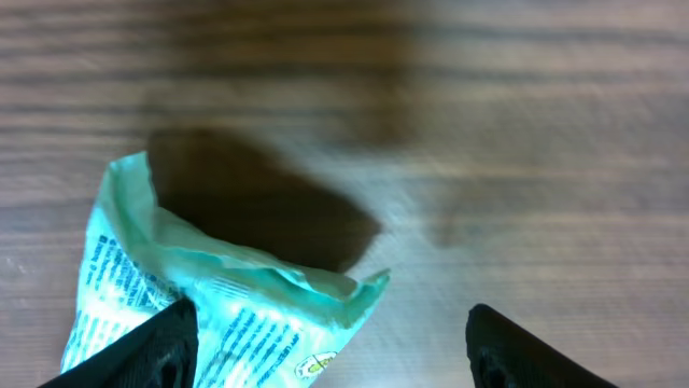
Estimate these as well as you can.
lateral move to align with the green packet near x=283, y=312:
Left: 0.015m.
wrist-cam vertical offset from the tool axis to the green packet near x=283, y=312:
Up: 0.005m.
the green packet near x=283, y=312 depth value:
0.091m.
